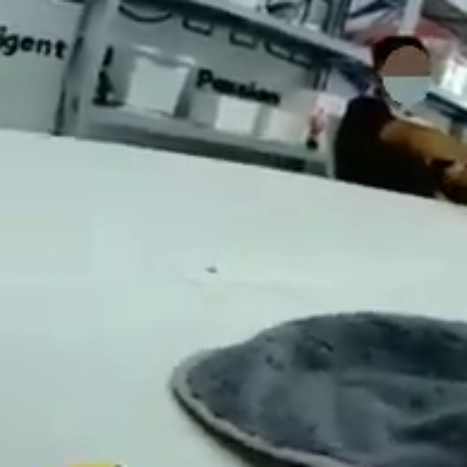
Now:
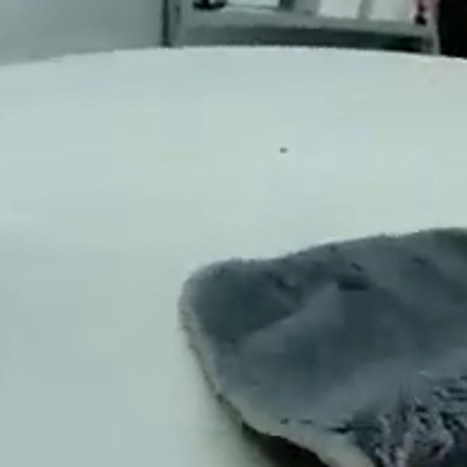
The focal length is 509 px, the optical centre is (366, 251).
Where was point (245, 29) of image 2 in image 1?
[140, 132]
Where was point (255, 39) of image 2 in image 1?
[152, 143]
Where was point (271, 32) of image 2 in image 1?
[165, 139]
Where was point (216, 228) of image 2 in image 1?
[159, 359]
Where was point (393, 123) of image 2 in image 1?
[320, 247]
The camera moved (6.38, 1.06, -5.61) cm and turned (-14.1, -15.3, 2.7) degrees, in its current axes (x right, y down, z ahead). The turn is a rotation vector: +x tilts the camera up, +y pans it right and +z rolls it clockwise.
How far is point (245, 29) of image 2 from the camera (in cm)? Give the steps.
In image 1: (140, 132)
Lens distortion: too large to triangulate
Depth by eye ~ 241.2 cm
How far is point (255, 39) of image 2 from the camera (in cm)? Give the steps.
In image 1: (152, 143)
Lens distortion: too large to triangulate
Depth by eye ~ 247.3 cm
